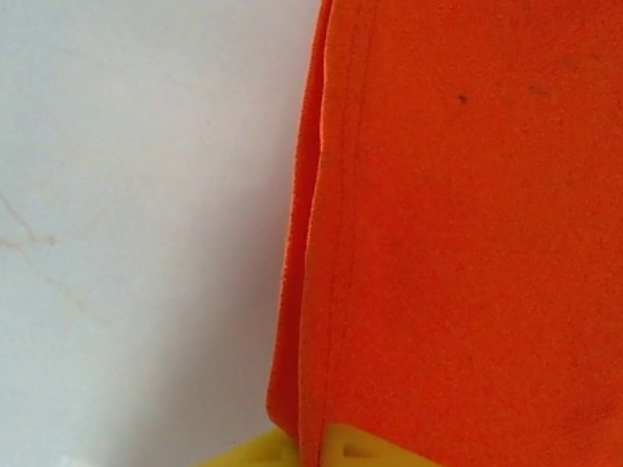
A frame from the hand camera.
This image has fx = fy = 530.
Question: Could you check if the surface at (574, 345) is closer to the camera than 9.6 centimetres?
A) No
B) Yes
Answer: A) No

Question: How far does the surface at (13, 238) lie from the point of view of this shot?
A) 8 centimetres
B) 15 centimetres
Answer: B) 15 centimetres

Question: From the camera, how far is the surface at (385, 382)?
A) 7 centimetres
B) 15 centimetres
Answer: B) 15 centimetres

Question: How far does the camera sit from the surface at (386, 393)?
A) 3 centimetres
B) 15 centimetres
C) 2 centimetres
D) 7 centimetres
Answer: B) 15 centimetres

